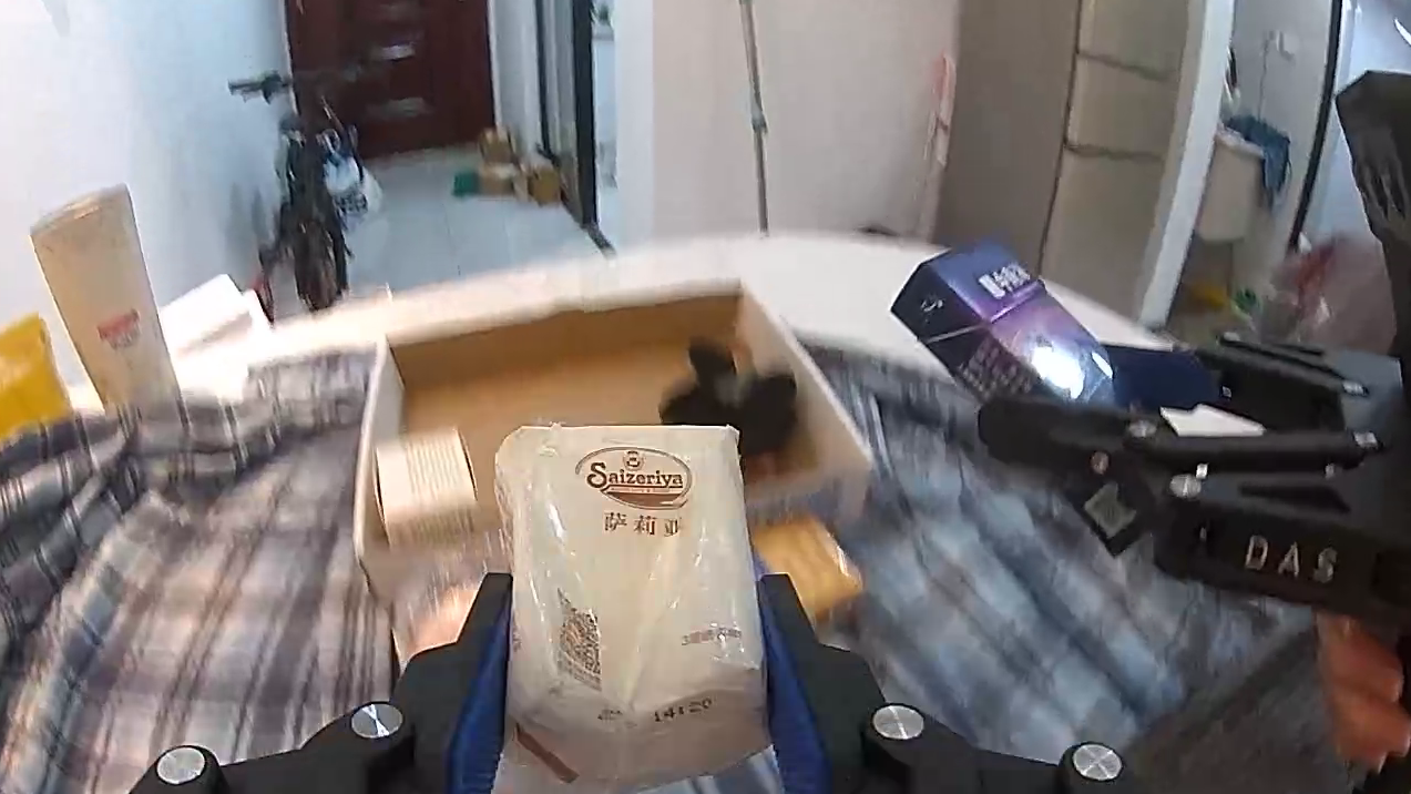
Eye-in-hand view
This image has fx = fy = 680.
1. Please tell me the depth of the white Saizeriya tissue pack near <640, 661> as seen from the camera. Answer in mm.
Roughly 102 mm.
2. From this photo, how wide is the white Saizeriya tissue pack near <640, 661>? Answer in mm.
About 40 mm.
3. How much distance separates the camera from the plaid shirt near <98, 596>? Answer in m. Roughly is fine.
The plaid shirt near <98, 596> sits about 0.26 m away.
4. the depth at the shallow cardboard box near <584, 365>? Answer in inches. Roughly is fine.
The depth is 17 in.
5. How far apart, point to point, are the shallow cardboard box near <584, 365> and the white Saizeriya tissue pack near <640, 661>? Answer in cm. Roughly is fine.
My estimate is 35 cm.
